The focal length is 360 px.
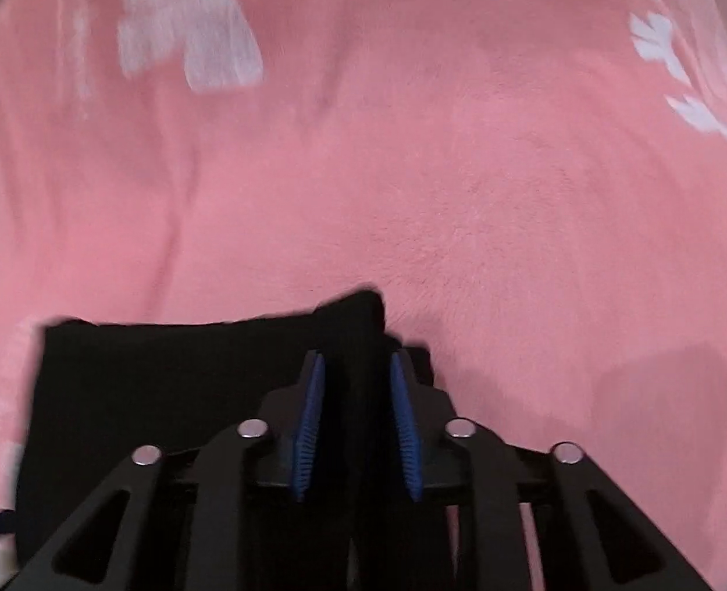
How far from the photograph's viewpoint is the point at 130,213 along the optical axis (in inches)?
14.82

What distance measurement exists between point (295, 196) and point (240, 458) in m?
0.25

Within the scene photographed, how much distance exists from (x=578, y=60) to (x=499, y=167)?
0.23 m

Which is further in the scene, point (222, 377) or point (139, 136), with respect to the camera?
point (139, 136)

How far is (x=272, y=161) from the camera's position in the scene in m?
0.34

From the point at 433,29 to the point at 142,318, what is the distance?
419mm

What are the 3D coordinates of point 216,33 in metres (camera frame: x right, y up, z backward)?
(-0.175, 0.306, -0.311)

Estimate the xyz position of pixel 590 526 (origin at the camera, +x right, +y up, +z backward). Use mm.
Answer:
(44, -46, -49)

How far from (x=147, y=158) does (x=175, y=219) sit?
4.01 inches

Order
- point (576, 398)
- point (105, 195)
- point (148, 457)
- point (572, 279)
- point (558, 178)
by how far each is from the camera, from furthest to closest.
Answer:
point (105, 195), point (558, 178), point (572, 279), point (576, 398), point (148, 457)

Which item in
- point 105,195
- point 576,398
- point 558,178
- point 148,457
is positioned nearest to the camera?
point 148,457

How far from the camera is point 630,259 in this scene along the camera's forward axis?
0.17 meters

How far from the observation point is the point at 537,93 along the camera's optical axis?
11.13 inches

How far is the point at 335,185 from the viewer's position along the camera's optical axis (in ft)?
0.92

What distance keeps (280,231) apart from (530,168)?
0.20m

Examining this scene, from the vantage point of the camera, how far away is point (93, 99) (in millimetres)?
334

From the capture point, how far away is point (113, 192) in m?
0.38

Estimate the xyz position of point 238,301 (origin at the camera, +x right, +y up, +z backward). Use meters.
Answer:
(-0.089, -0.005, -0.244)

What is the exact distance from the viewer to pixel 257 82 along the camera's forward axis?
33.8 cm

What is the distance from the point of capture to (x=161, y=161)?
37.0 cm

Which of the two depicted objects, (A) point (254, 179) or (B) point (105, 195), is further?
(B) point (105, 195)

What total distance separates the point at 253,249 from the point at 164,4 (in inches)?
14.57

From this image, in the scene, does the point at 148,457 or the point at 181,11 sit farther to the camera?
the point at 181,11
